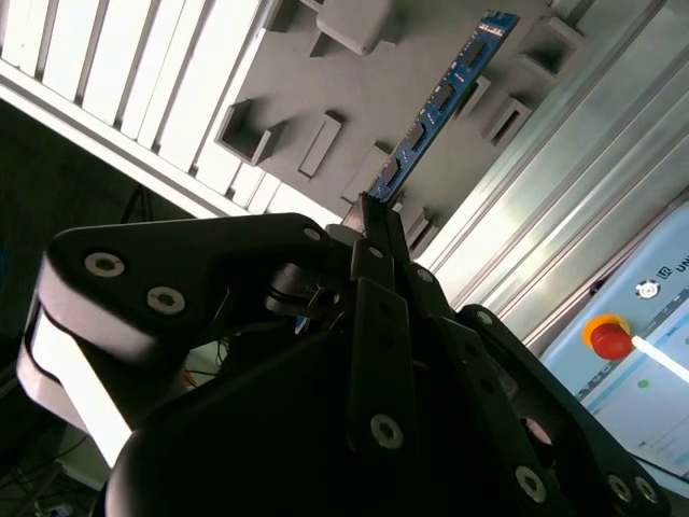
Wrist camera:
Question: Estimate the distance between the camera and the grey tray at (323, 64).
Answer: Approx. 33.0 centimetres

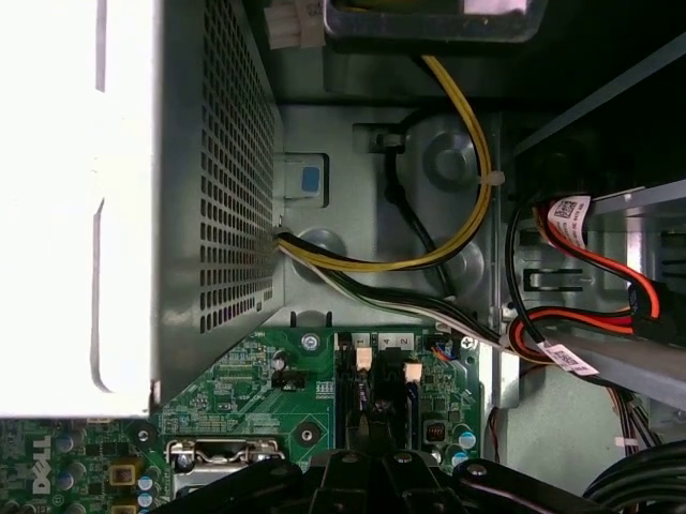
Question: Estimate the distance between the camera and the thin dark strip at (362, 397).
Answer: Approx. 19.0 centimetres

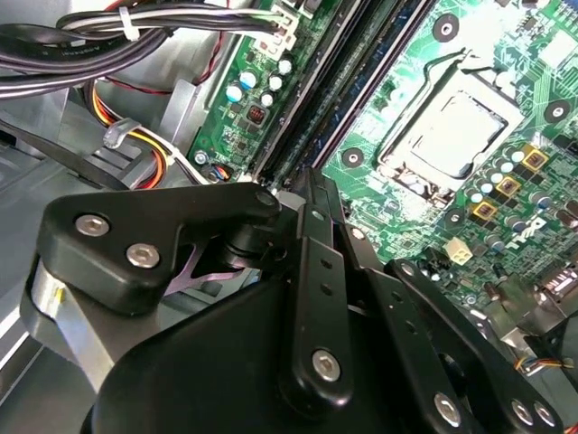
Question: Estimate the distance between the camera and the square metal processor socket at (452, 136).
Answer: Approx. 18.7 centimetres

